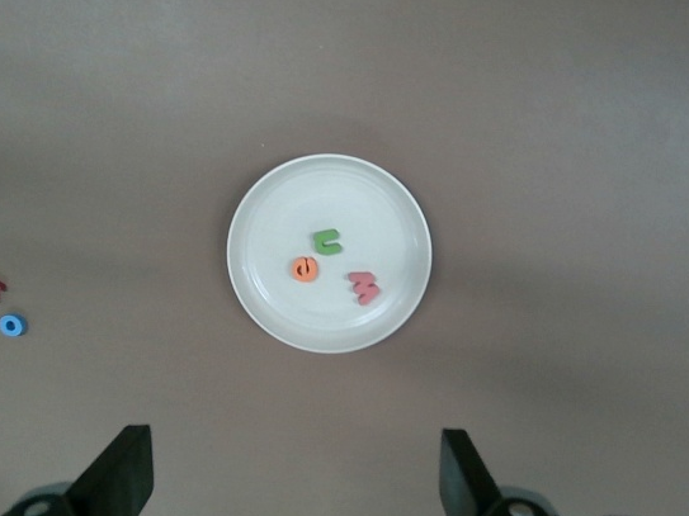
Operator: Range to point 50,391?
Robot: 54.6 centimeters
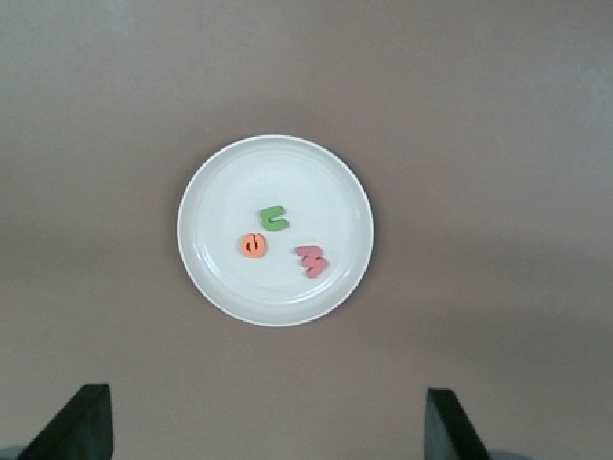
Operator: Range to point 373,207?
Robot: 55.5 centimeters
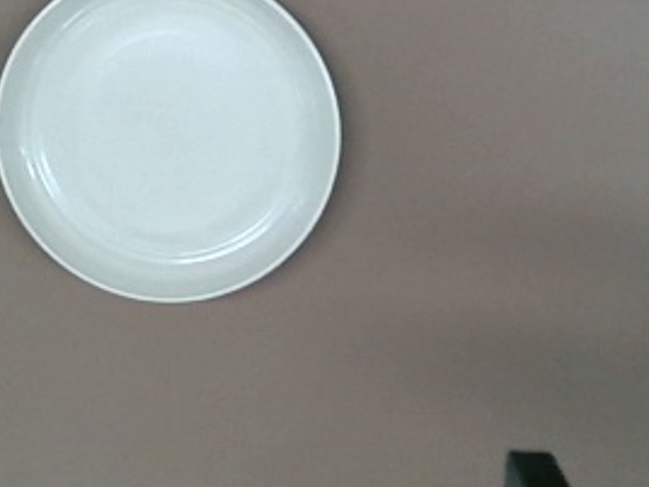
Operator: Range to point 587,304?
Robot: 59.2 centimeters
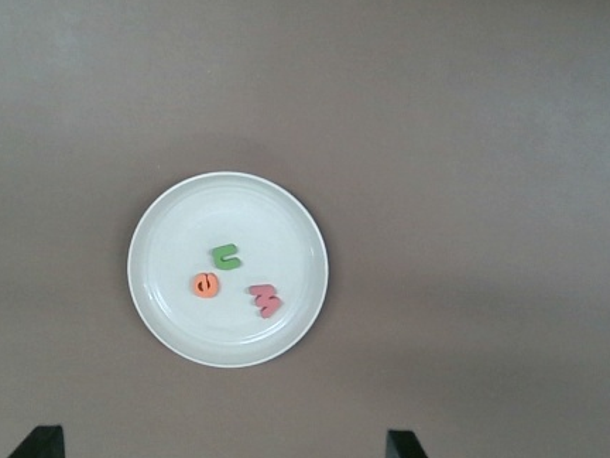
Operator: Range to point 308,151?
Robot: 54.7 centimeters
